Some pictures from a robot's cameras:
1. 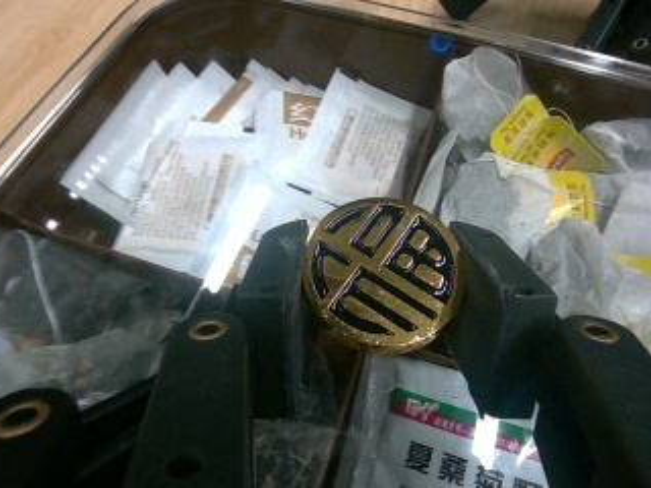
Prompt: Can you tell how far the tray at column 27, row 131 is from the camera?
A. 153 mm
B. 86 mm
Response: A

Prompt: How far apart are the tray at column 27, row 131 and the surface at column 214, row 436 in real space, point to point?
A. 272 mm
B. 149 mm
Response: B

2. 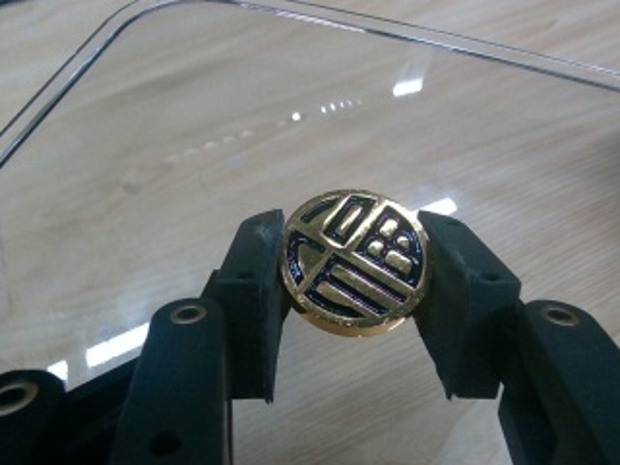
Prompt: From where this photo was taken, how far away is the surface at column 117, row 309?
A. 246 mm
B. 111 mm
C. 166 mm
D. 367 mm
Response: C

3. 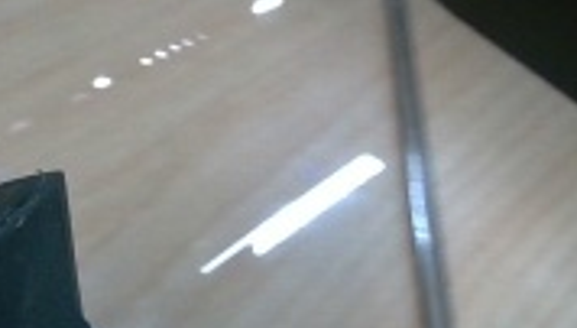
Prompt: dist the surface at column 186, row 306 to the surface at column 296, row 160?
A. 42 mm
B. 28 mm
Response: A

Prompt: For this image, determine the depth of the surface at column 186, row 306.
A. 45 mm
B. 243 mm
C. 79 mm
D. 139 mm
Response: D

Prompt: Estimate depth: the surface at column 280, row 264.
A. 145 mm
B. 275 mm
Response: A

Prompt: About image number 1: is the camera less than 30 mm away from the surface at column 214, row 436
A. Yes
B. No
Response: B

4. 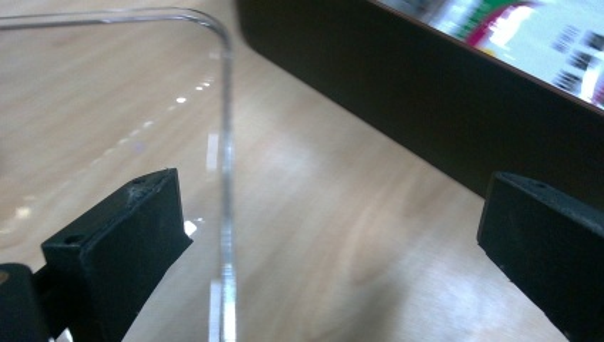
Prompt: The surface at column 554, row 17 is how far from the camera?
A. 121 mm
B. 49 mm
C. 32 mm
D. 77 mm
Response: A

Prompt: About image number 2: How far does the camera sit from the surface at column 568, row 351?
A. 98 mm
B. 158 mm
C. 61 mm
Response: C

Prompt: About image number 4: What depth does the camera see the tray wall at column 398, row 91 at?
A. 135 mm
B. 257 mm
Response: A

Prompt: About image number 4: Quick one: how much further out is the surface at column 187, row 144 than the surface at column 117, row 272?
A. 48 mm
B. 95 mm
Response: B

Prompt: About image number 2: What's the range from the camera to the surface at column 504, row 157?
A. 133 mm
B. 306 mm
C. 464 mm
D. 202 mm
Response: D

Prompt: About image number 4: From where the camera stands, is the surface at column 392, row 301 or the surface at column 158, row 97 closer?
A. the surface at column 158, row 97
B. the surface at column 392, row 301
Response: B

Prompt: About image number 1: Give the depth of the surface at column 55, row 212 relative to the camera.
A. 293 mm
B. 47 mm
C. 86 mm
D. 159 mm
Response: D

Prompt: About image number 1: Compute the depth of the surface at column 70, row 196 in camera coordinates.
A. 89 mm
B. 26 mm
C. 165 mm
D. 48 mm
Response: C

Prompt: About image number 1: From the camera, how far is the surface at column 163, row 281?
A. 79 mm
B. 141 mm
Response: B

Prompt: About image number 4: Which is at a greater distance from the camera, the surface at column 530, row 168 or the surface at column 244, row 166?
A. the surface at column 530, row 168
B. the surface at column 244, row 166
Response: B

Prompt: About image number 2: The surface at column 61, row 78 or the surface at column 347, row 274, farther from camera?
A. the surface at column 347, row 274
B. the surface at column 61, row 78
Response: B

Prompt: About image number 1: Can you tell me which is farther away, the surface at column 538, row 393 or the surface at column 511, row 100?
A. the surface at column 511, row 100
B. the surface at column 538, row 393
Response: A

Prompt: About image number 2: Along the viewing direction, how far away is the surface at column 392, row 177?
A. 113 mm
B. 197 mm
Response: B

